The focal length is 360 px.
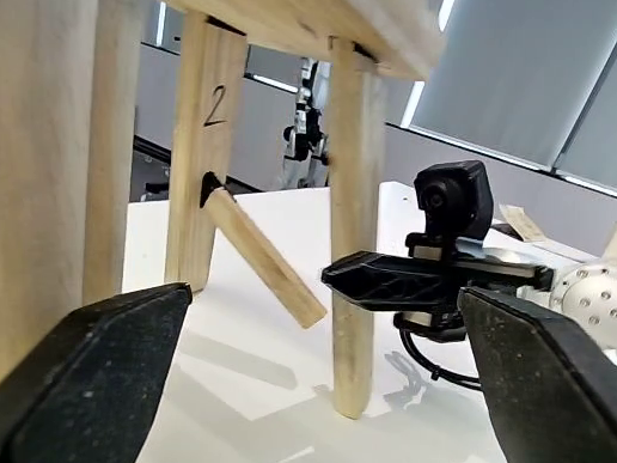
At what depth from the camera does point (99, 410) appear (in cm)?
6.3

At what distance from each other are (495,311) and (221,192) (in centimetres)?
21.4

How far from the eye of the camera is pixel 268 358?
11.15 inches

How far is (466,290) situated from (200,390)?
20.5 centimetres

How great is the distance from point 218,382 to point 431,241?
6.93 inches

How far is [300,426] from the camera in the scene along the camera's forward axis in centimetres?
22.9

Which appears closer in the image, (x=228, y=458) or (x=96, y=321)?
(x=96, y=321)

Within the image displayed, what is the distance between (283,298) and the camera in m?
0.259

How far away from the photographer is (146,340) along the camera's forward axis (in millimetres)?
78

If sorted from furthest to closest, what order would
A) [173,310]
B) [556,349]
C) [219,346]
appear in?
[219,346], [173,310], [556,349]

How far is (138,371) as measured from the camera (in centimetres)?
7.5

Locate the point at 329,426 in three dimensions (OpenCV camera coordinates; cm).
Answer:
(1.4, 13.2, 23.4)

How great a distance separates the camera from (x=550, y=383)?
0.186 feet

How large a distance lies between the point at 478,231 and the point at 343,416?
16.0 cm

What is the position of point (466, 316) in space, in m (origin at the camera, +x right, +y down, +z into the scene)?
(0.042, 0.023, 0.092)

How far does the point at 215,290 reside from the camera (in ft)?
1.159

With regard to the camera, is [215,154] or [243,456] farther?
[215,154]

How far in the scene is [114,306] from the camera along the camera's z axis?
7.4 cm

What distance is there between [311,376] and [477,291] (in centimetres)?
21.3

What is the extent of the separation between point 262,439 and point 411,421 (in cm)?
11.4

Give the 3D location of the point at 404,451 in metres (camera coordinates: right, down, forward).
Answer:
(0.065, 0.148, 0.228)

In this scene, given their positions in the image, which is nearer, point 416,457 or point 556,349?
point 556,349

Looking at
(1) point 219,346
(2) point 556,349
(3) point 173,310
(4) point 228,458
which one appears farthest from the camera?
(1) point 219,346
